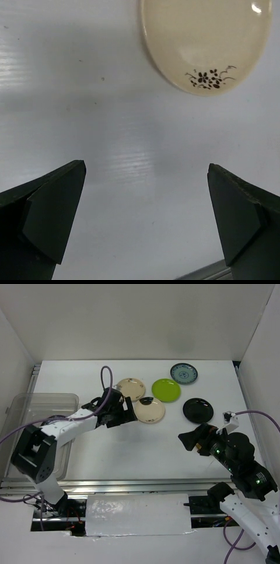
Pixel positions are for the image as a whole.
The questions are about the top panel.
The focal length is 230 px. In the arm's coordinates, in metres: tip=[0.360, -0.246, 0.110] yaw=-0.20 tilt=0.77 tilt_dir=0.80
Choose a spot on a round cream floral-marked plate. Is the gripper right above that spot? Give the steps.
Round cream floral-marked plate: pixel (207, 41)
Spot straight below the gripper: (107, 138)
Offset right in the picture ~ 0.109 m
Offset up in the picture ~ 0.096 m
Picture right, in the arm's axes = (cos(yaw), sin(yaw)) = (cos(-0.20), sin(-0.20)) = (0.980, -0.199)
Picture up, in the arm's axes = (-sin(yaw), cos(yaw)) = (0.199, 0.980)
Move = offset right * picture right + offset up * picture up = 0.109 * (0.980, -0.199) + 0.096 * (0.199, 0.980) = (0.126, 0.072) m
Goal = tip + move = (0.360, -0.246) + (0.126, 0.072) = (0.486, -0.174) m
Length of the move = sqrt(0.126**2 + 0.072**2) = 0.145 m
Lined up (within 0.02 m)? 0.145 >= 0.02, so no
